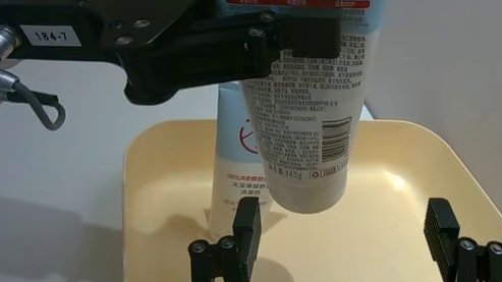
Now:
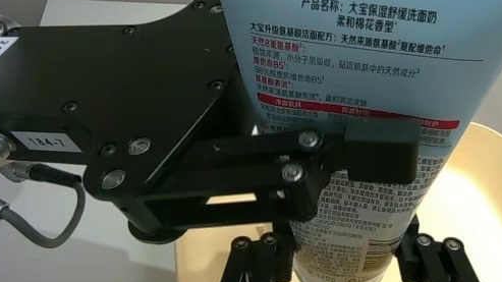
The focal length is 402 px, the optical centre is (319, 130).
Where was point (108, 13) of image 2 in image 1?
hidden
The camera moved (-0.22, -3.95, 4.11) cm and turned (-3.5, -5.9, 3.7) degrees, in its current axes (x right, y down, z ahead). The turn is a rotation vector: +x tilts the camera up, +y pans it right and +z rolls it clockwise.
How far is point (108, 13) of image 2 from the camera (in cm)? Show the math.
Same point in image 1: hidden, so can't triangulate
Estimated depth ≈ 58.5 cm
